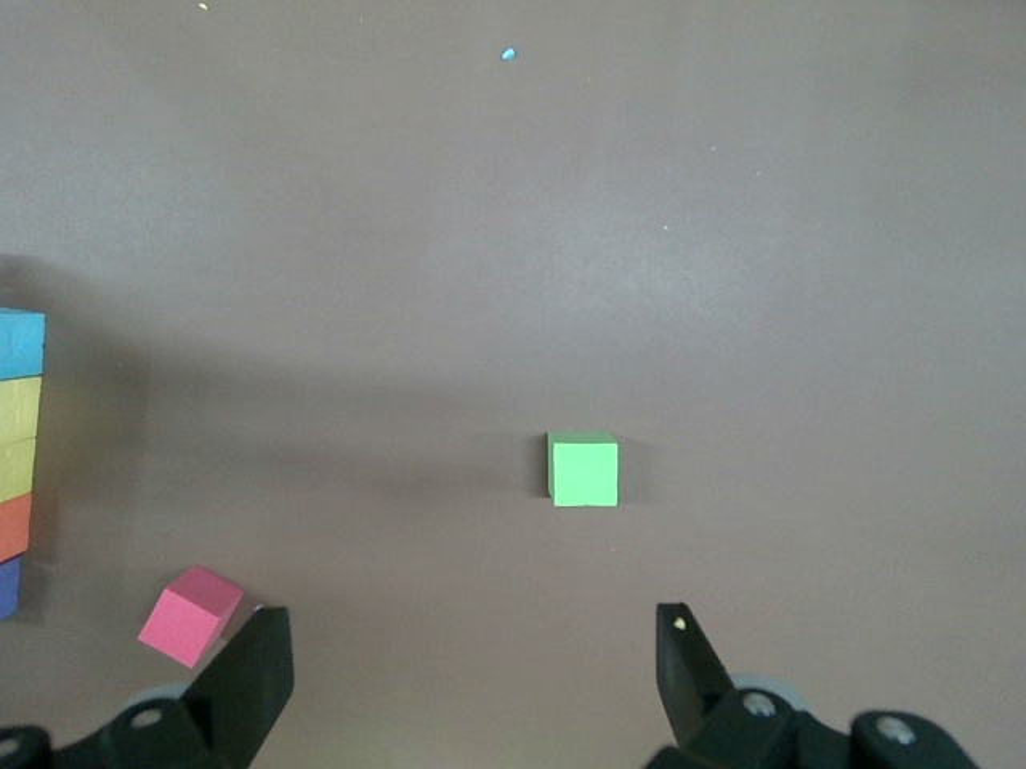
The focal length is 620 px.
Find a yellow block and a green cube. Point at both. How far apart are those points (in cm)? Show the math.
Yellow block: at (20, 393), depth ≈ 59.6 cm
Green cube: at (582, 457), depth ≈ 56.8 cm
Offset across the image ≈ 54.5 cm
Depth offset = 59.6 - 56.8 = 2.8 cm
Distance = √(offset across the image² + depth offset²) = √(54.5² + 2.8²) = 54.6 cm
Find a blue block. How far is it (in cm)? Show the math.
Pixel: (23, 329)
Edge pixels: (22, 311), (22, 377)
Size in pixels = 377 - 311 = 66 px
Actual size ≈ 6.4 cm
Depth = focal length × actual size / size in pixels = 620 × 6.4 / 66 = 60.1 cm
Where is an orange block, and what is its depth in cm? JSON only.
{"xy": [16, 511], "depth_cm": 61.8}
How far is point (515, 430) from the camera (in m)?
0.626
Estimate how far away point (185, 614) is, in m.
0.590
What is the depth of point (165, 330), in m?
0.615
